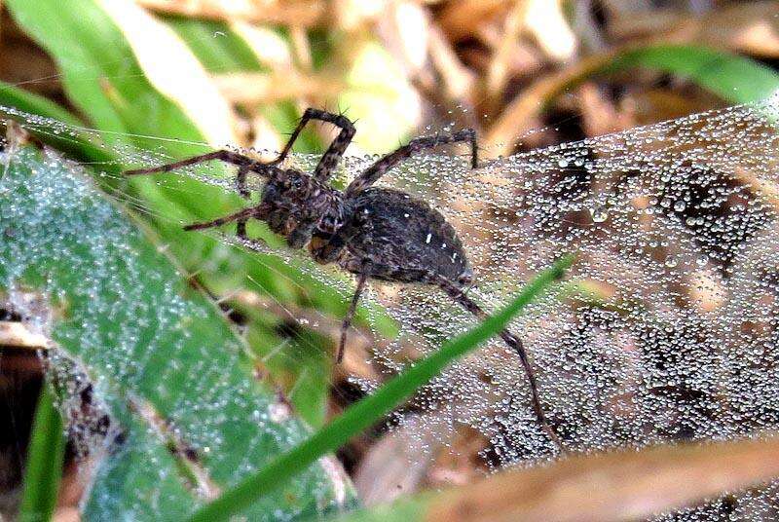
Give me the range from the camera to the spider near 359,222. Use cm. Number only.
5.2
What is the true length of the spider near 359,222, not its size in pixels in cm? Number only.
2.3
